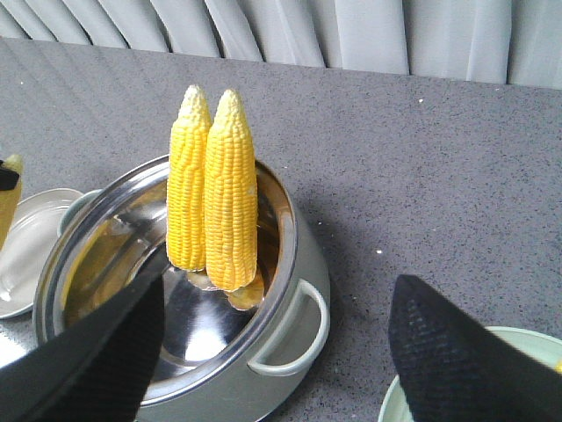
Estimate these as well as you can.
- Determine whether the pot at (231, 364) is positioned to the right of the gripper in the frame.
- no
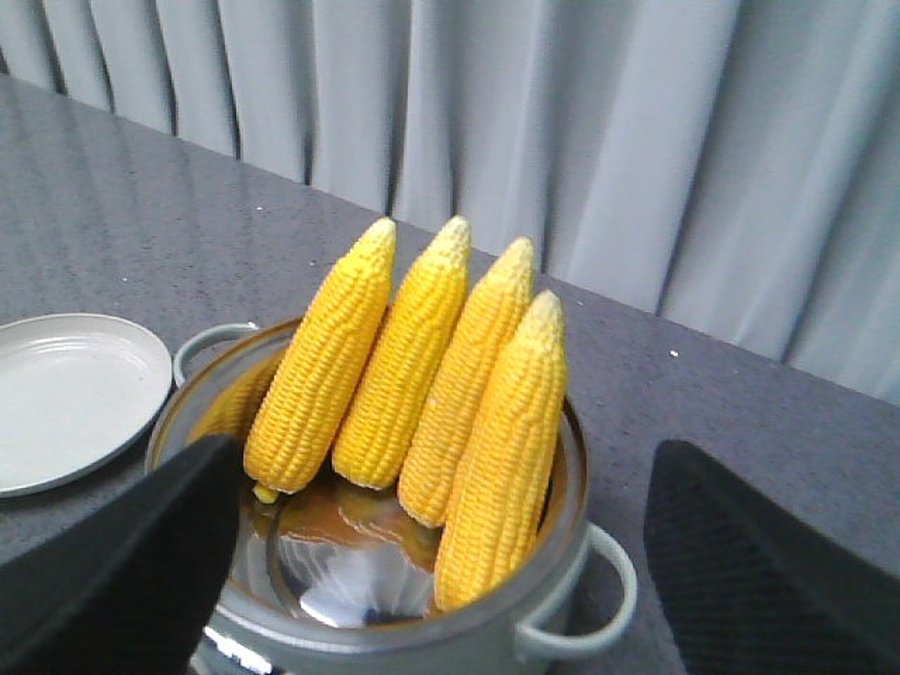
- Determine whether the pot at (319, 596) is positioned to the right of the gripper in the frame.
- no
